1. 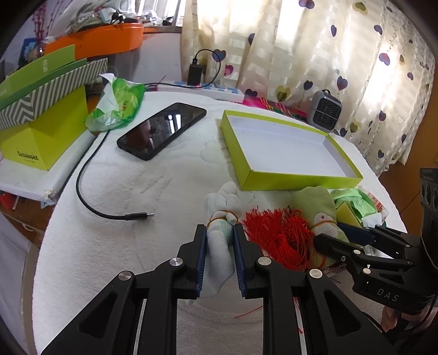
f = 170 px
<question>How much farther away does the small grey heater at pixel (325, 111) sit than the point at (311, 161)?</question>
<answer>14.6 centimetres.</answer>
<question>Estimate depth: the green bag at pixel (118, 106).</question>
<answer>23.6 centimetres.</answer>
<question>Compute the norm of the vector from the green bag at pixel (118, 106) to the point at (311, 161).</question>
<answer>37.3 centimetres.</answer>
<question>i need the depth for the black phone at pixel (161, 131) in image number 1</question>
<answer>24.1 centimetres.</answer>
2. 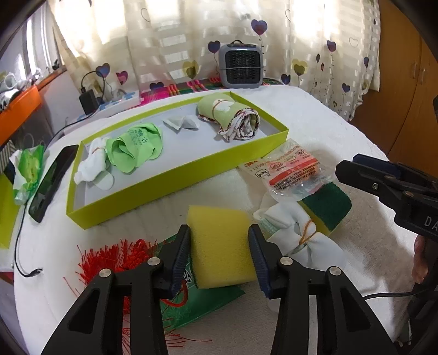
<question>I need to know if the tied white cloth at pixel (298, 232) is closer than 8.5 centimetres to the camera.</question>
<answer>No.</answer>
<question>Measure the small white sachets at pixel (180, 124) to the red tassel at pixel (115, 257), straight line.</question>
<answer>18.8 centimetres.</answer>
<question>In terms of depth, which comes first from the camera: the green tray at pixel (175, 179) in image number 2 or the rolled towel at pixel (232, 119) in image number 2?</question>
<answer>The green tray.</answer>
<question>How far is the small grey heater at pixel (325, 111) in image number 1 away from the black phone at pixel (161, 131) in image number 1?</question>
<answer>50.6 centimetres.</answer>
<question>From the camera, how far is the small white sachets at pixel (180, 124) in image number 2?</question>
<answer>22.4 centimetres.</answer>
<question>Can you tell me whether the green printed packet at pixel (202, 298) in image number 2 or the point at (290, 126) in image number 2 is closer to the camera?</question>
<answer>The green printed packet at pixel (202, 298) in image number 2.</answer>
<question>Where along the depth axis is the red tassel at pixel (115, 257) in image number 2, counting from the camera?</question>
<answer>13.1 centimetres.</answer>
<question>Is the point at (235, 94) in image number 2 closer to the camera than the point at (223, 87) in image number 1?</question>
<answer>Yes.</answer>
